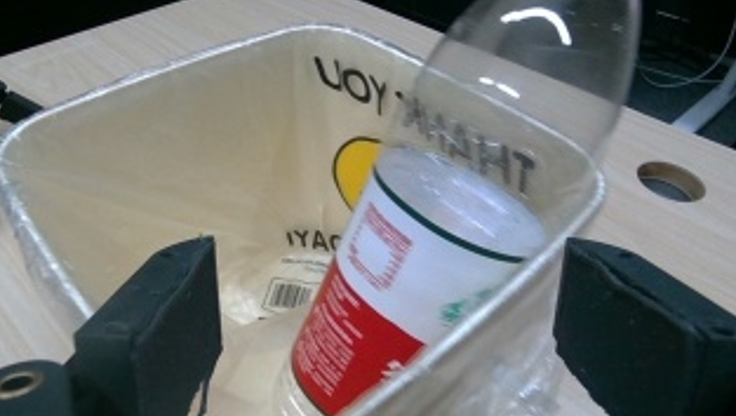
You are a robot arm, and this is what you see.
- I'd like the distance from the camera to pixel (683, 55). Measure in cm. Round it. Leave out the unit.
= 198
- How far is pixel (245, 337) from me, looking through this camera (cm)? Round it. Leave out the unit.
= 27
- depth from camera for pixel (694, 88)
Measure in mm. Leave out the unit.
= 1801
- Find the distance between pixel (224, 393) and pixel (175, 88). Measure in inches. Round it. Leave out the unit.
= 6
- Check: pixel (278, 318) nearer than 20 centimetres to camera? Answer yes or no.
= No
